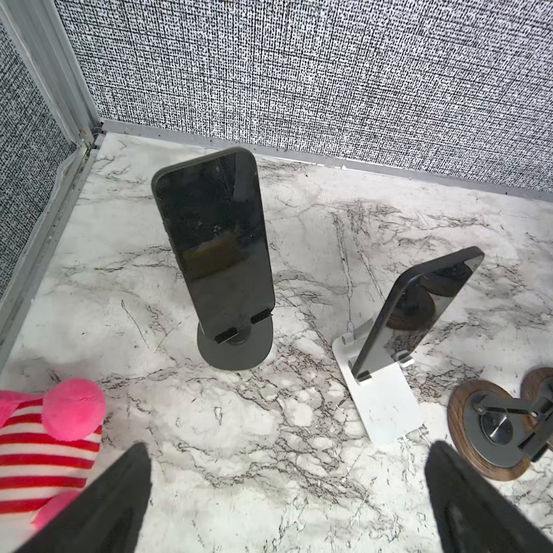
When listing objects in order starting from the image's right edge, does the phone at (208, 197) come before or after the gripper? after
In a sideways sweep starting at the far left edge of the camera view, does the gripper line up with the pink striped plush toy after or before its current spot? before
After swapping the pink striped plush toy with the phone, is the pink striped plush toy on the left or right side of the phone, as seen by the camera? right
